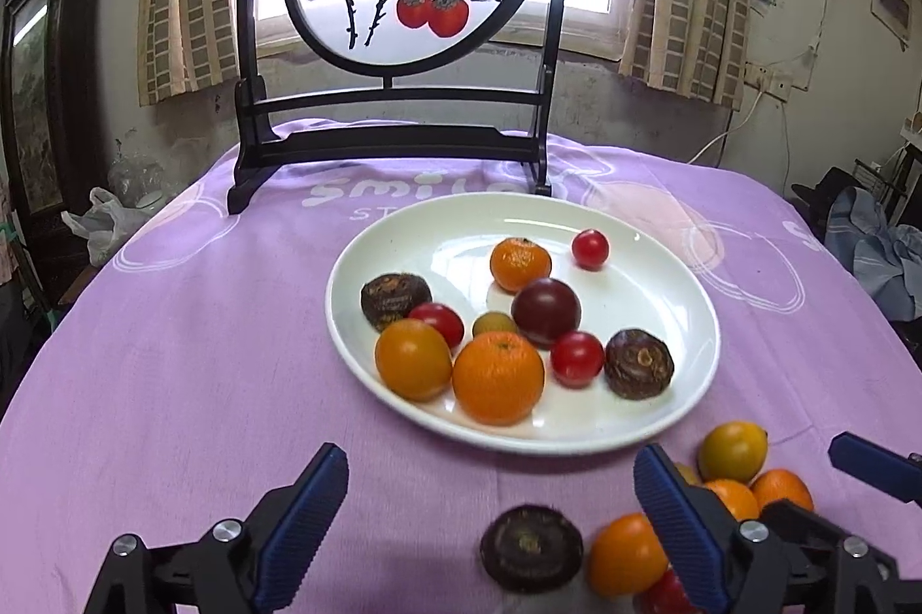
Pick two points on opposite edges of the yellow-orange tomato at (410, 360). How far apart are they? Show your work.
Actual size ≈ 3.7 cm
Opposite edges: (375, 360), (452, 360)
Apparent size = 452 − 375 = 77 px
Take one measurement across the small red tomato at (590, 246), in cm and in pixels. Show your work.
Actual size ≈ 3.3 cm
Opposite edges: (590, 228), (590, 270)
Apparent size = 270 − 228 = 42 px
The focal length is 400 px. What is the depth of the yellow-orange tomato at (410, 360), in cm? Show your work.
Depth = focal length × actual size ÷ apparent size = 400 × 3.7 ÷ 77 = 19.2 cm
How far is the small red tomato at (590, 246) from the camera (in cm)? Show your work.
Depth = focal length × actual size ÷ apparent size = 400 × 3.3 ÷ 42 = 31.4 cm
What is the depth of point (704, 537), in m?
0.070
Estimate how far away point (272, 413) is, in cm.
19.9
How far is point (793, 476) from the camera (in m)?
0.159
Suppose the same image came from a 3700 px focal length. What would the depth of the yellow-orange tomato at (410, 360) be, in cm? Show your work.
Depth = focal length × actual size ÷ apparent size = 3700 × 3.7 ÷ 77 = 177.8 cm
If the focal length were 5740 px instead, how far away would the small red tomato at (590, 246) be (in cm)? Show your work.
Depth = focal length × actual size ÷ apparent size = 5740 × 3.3 ÷ 42 = 451.0 cm
